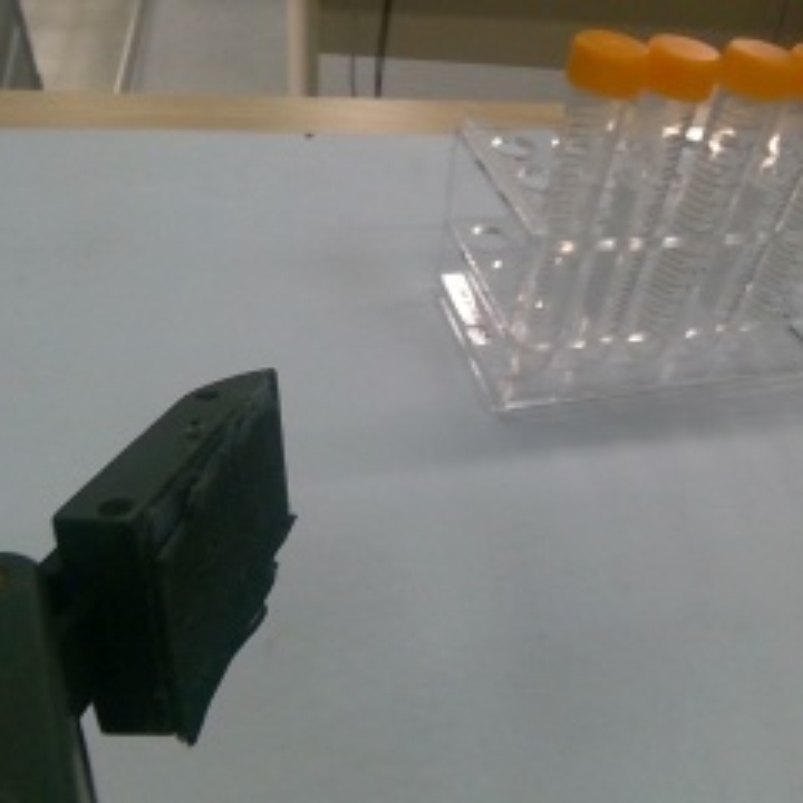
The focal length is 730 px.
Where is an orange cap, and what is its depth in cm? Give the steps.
Position in the image: (607, 55)
Opposite edges: (569, 53), (644, 72)
Apparent size = sqrt((644 - 569)^2 + (72 - 53)^2) = 77 px
Actual size: about 2.0 cm
Distance = focal length * actual size / apparent size = 730 * 2.0 / 77 = 19.0 cm
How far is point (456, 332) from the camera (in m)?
0.284
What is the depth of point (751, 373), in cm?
29.0
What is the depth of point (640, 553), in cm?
21.8
